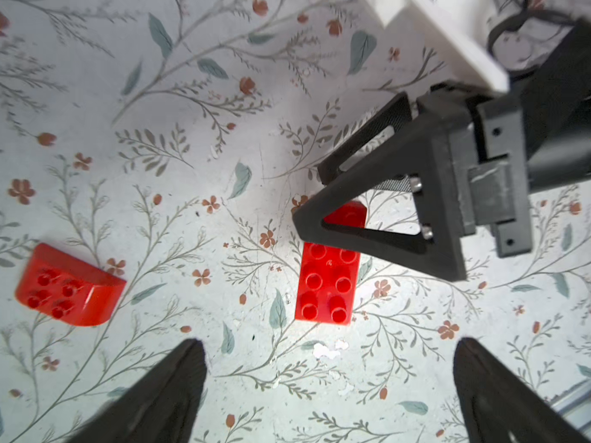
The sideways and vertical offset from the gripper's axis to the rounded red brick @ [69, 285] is 0.176 m to the left and 0.048 m down.
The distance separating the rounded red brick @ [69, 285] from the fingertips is 0.199 m.
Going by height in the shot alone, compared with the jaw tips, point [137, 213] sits higher.
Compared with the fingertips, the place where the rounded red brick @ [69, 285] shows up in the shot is higher.
